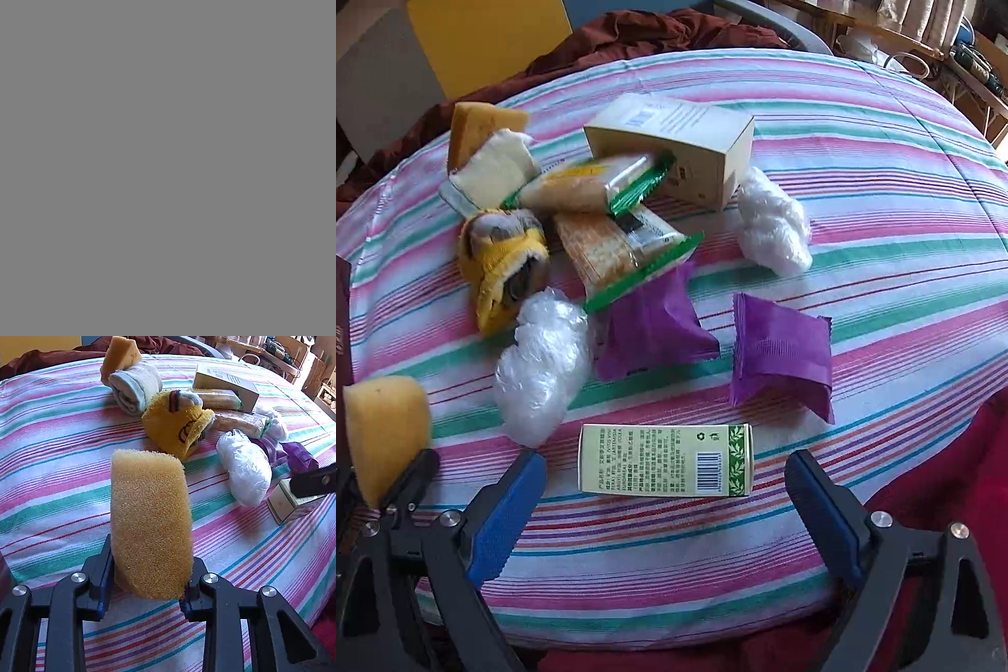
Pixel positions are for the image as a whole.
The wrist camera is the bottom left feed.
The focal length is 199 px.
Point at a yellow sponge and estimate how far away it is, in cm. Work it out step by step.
Pixel: (151, 520)
Edge pixels: (110, 524), (191, 524)
Size in pixels = 191 - 110 = 81 px
True size ≈ 3.5 cm
Depth = focal length × true size / size in pixels = 199 × 3.5 / 81 = 8.6 cm
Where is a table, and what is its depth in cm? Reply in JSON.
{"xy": [47, 456], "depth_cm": 17.5}
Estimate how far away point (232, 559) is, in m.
0.13
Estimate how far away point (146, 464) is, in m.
0.09
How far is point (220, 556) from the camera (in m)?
0.13
